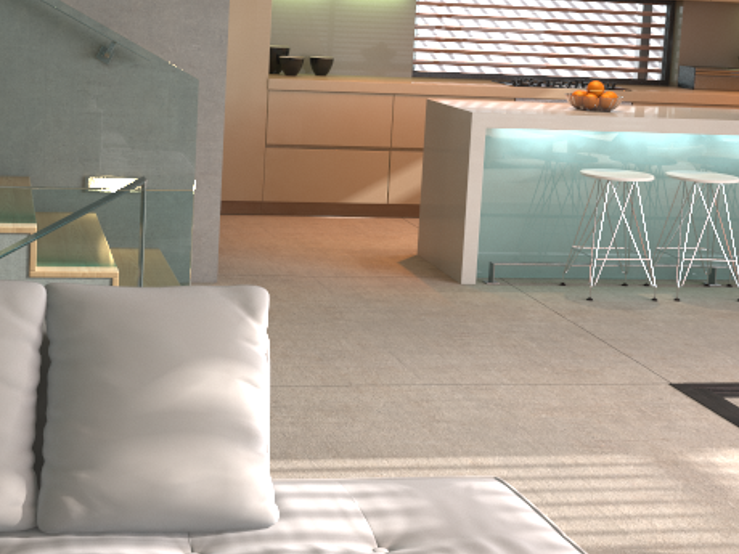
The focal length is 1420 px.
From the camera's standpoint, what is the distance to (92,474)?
283cm

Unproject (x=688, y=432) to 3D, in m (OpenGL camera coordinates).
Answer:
(1.12, -0.54, -5.17)

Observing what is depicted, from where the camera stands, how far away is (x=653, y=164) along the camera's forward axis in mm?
7785

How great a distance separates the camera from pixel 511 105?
25.9 ft

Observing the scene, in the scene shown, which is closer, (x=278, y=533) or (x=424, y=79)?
(x=278, y=533)

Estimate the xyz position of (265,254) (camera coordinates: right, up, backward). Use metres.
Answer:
(-0.58, 0.13, -7.94)

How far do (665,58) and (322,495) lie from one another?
313 inches

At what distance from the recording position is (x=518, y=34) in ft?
33.5

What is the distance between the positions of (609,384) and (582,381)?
0.11 metres

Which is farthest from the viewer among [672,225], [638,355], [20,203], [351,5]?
[351,5]

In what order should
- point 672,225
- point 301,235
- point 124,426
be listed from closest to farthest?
point 124,426, point 672,225, point 301,235

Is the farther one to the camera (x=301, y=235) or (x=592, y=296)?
(x=301, y=235)

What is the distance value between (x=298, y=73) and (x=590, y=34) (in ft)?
7.64

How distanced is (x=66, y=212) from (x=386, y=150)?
602 centimetres

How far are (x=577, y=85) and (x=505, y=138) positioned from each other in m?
2.48

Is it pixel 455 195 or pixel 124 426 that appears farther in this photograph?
pixel 455 195

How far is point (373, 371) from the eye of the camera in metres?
5.68

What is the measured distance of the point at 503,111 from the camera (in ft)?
24.4

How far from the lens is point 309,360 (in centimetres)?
578

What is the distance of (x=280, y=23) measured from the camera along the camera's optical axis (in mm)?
9606

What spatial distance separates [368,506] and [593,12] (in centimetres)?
776

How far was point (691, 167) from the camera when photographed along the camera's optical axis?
7.85 m

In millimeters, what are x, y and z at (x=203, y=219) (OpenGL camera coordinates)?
(-830, 288, -7050)
